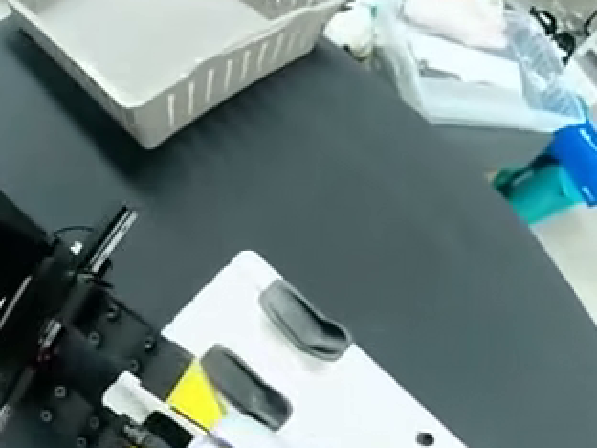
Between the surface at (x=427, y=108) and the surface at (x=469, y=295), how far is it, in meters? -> 0.304 m.
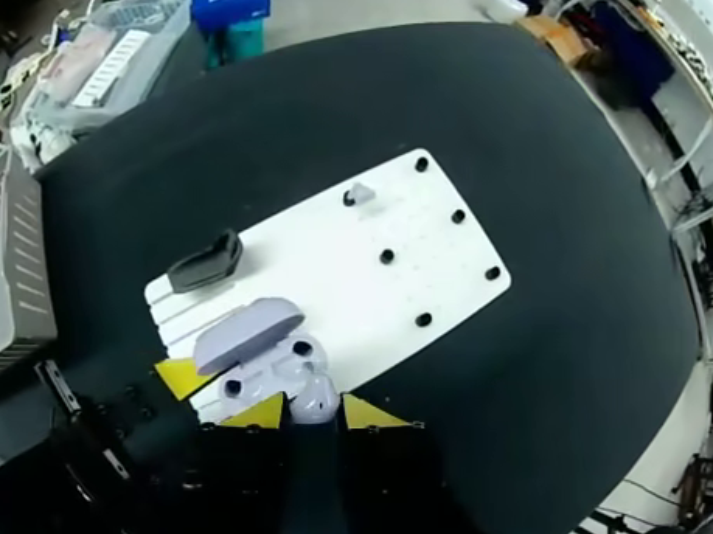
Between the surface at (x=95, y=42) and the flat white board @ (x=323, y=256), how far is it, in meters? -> 0.884 m.
